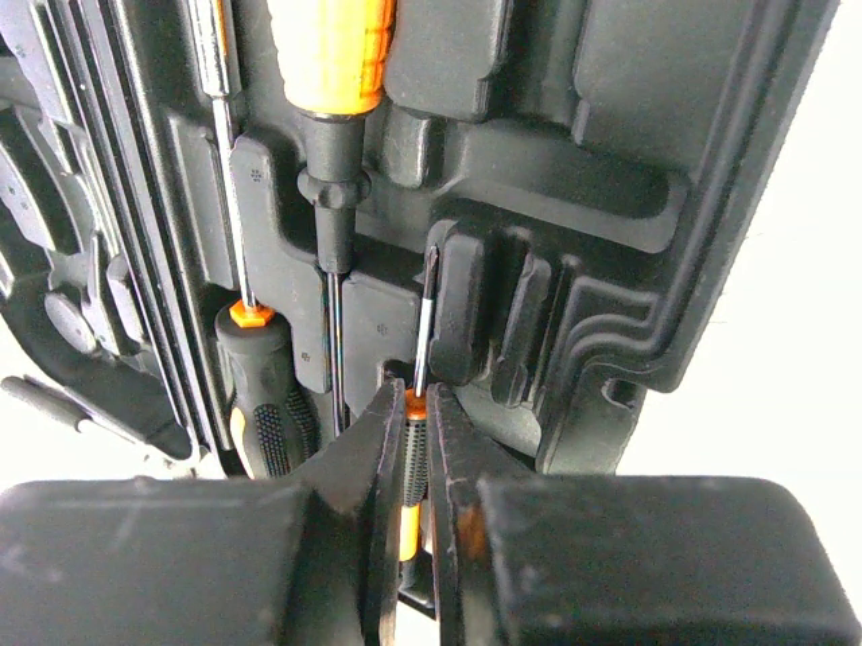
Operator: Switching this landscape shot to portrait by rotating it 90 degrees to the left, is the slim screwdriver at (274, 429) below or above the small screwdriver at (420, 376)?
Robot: below
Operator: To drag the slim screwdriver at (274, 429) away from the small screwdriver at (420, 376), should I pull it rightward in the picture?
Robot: no
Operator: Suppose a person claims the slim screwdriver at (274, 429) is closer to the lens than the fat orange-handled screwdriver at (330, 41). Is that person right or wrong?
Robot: wrong
